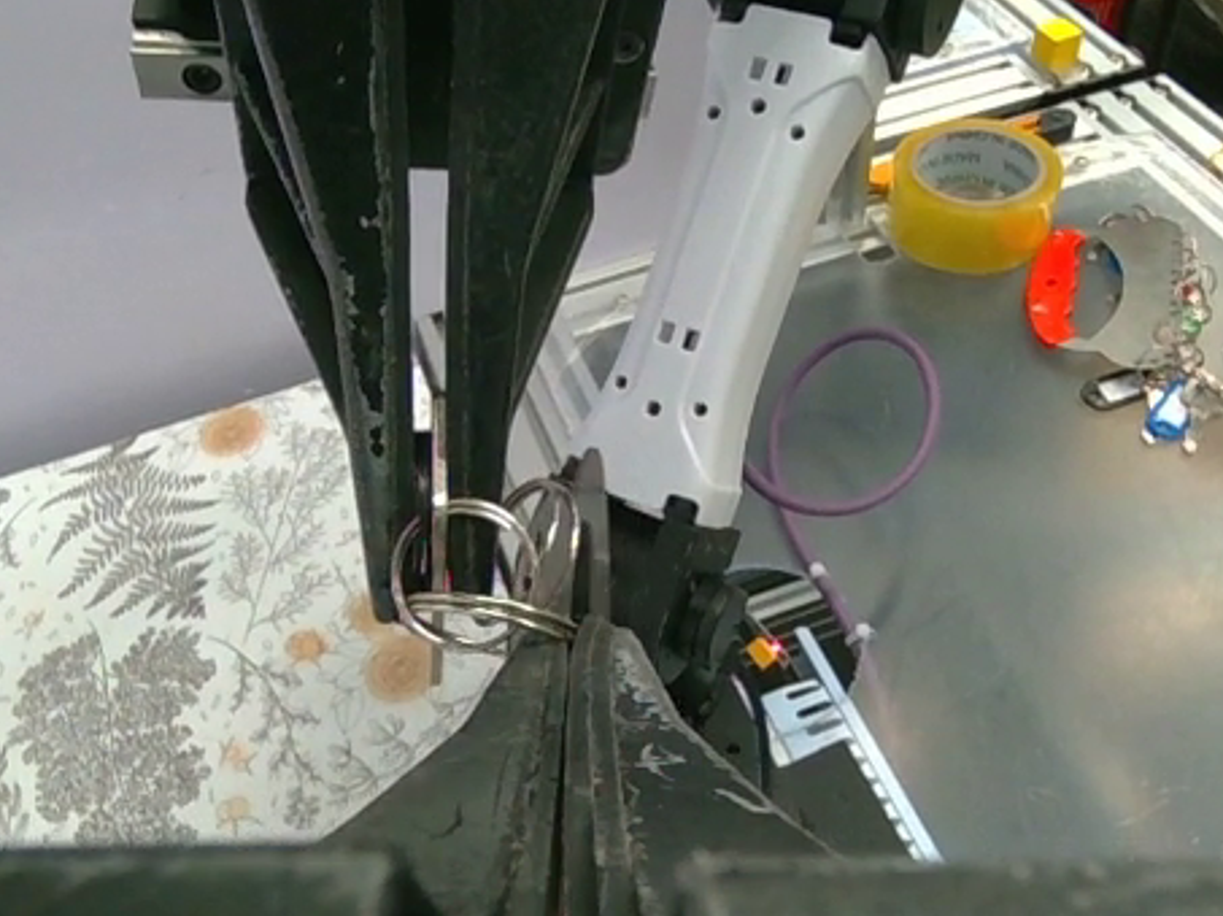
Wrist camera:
Q: Give me the width of the tape roll, please. In cm, please. No need to be exact. Say it as you would aloud.
A: ten centimetres
Q: Depth estimate for the tape roll, please. In cm, please. No need to be exact. Say it as you would aloud.
A: seventy-six centimetres
